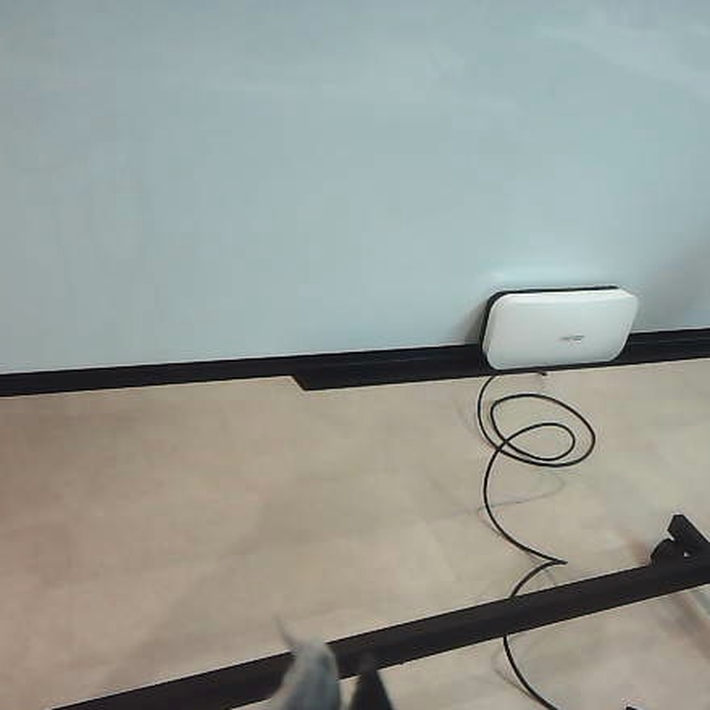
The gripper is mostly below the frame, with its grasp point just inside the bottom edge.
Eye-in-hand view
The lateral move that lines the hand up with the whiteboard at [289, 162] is 2.8 in to the left.
